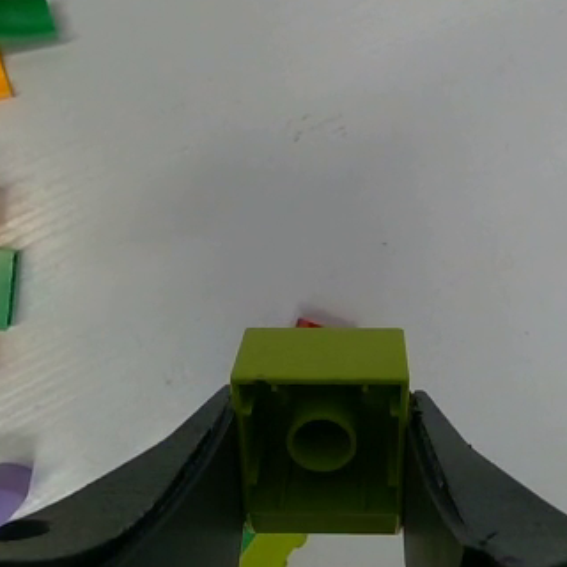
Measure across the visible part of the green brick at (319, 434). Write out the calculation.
Actual size ≈ 4.0 cm
Endpoints: (319, 330), (319, 532)
Size in the image = 532 - 330 = 202 px
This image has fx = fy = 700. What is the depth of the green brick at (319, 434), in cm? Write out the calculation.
Distance = focal length * actual size / size in the image = 700 * 4.0 / 202 = 13.9 cm
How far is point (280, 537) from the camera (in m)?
0.31
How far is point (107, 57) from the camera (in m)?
0.29
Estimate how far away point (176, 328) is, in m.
0.31
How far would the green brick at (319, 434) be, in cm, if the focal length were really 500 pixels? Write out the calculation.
Distance = focal length * actual size / size in the image = 500 * 4.0 / 202 = 9.9 cm
